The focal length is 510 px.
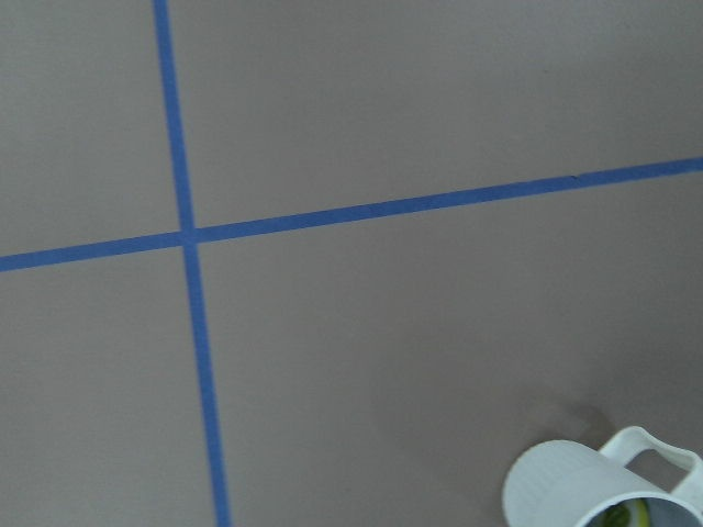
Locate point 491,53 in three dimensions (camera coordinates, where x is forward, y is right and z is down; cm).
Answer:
(35.4, 9.7, -14.8)

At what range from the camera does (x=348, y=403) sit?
343mm

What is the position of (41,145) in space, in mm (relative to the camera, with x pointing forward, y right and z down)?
(344, -210, -82)

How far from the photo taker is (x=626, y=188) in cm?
35.2

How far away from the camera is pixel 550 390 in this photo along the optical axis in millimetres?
346

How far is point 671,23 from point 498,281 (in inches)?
8.72

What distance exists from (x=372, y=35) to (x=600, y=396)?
292 mm

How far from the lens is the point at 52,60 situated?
34.7cm

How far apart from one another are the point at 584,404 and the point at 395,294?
0.148 m

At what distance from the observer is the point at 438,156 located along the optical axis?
1.149 ft

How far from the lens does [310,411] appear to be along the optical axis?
0.342 meters

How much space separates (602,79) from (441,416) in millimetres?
258

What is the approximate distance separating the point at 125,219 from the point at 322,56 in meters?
0.173

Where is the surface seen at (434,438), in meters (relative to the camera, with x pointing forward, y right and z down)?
(0.343, 0.055, 0.116)

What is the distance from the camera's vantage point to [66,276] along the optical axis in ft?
1.121

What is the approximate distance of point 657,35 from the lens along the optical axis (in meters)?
0.357

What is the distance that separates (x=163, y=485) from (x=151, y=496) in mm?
11

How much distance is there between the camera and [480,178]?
35.0cm
